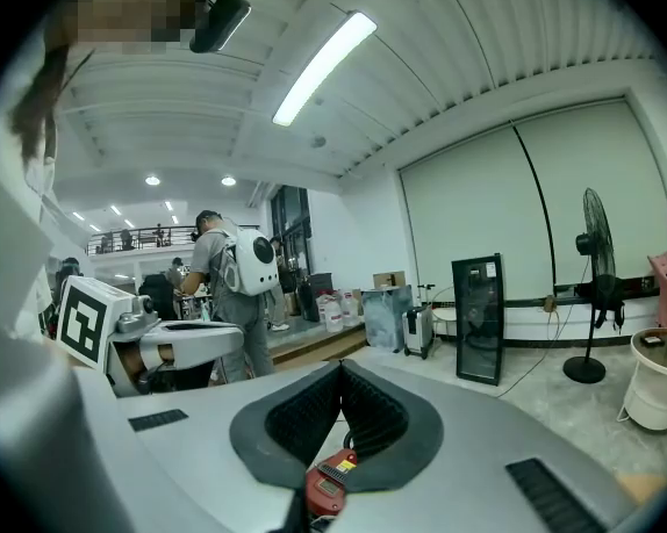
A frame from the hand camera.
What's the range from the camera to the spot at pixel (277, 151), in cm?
230.9

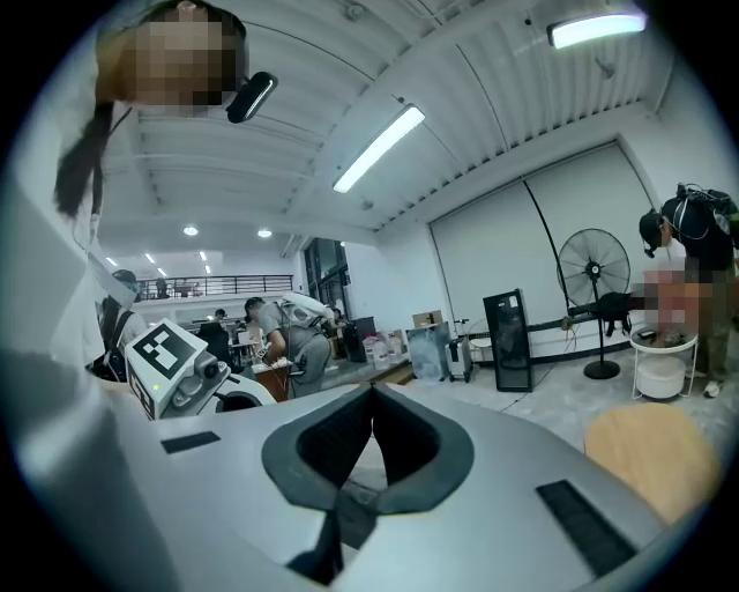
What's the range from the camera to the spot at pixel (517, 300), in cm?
144.7

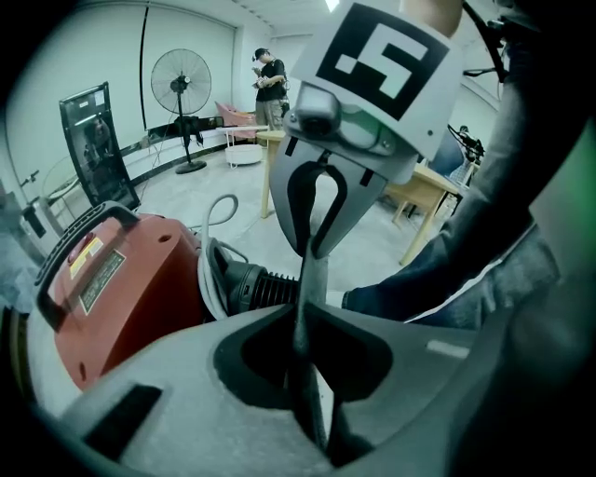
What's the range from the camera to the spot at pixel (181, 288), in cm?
8.6

